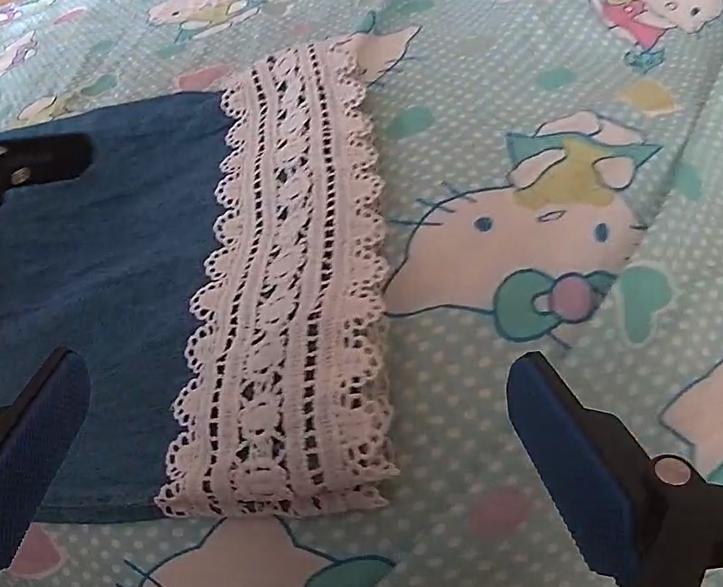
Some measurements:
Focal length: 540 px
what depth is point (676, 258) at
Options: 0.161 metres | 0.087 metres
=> 0.161 metres
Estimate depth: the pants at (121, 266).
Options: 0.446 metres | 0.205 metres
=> 0.205 metres
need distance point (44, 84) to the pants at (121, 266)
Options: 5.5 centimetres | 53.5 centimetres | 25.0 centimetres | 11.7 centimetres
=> 25.0 centimetres
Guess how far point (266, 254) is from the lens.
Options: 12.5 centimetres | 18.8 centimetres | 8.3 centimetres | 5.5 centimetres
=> 18.8 centimetres
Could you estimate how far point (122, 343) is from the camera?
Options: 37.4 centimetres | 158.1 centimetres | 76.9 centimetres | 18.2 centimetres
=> 18.2 centimetres
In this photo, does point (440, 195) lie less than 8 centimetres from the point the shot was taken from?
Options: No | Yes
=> No
